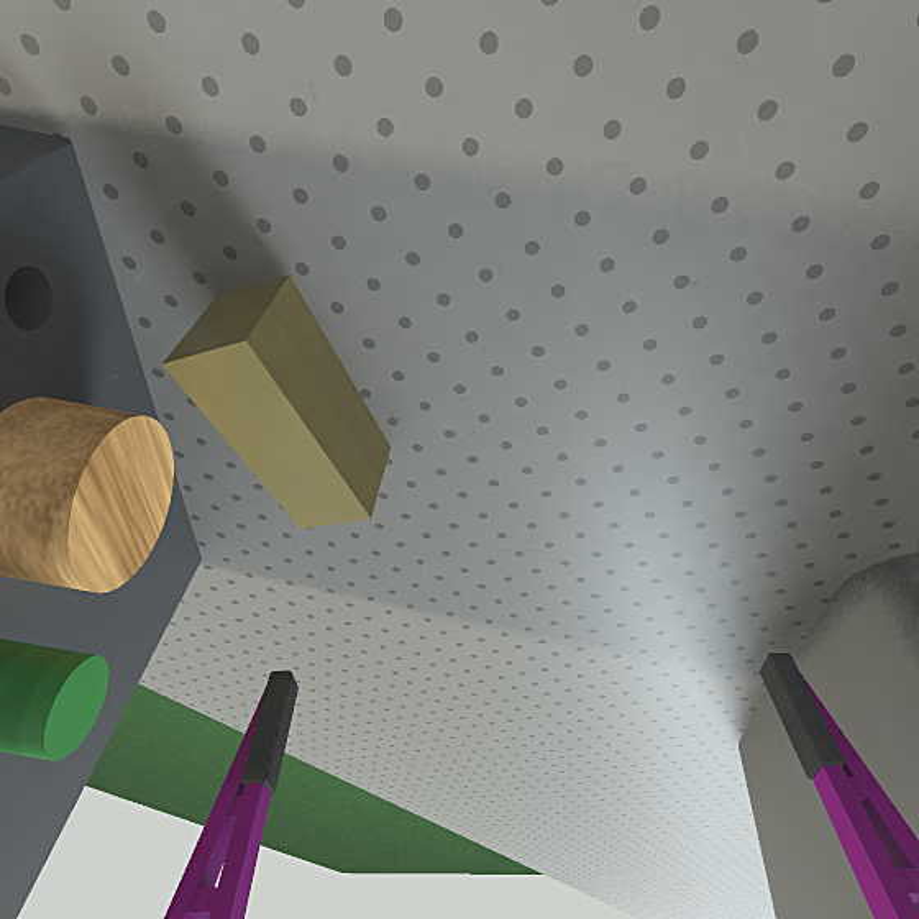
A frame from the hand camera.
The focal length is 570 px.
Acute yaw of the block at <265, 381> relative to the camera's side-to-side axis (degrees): 70 degrees
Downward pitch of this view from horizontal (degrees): 44 degrees
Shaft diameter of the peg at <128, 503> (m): 0.04 m
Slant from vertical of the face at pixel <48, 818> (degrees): 0 degrees
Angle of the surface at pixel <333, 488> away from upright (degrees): 90 degrees
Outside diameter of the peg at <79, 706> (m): 0.02 m
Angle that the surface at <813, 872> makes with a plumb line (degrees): 0 degrees
